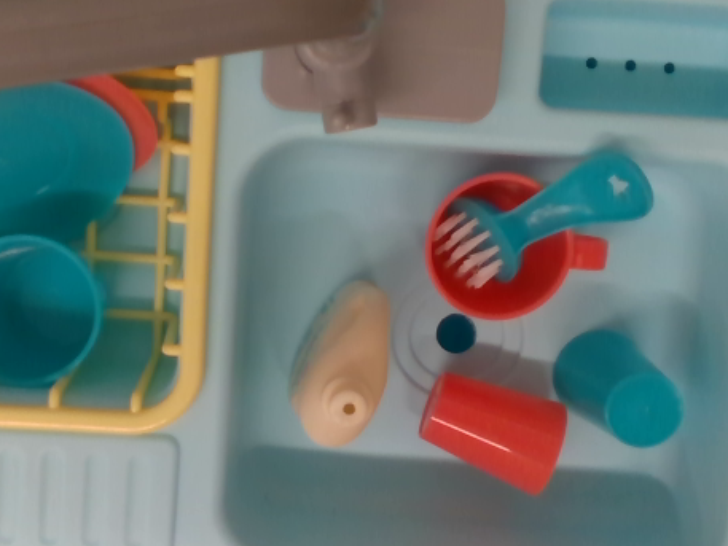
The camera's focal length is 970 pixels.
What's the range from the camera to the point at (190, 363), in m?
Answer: 0.359 metres
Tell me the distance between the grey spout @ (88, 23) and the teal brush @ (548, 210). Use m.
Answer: 0.236 metres
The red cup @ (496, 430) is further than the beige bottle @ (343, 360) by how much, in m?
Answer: 0.056 metres
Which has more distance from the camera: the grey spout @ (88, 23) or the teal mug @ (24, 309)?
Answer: the teal mug
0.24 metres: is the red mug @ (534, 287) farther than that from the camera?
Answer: yes
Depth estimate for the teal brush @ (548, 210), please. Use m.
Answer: 0.380 metres
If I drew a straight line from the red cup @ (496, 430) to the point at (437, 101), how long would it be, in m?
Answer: 0.145 metres
